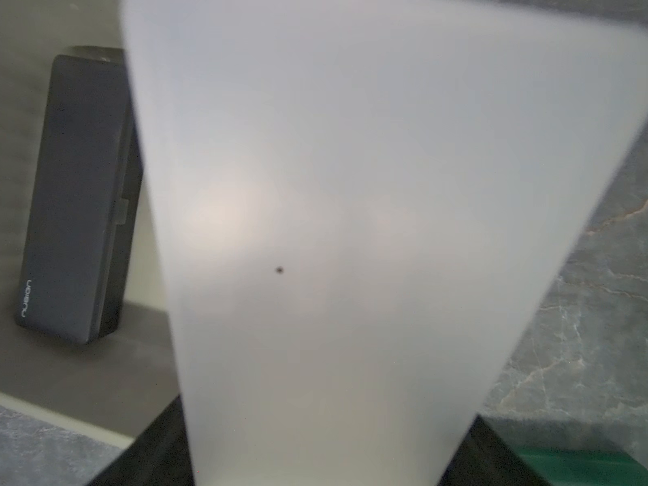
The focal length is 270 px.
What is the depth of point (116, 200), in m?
0.190
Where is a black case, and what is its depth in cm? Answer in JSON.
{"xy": [90, 173], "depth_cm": 18.8}
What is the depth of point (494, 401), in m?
0.187
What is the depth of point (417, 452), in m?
0.061
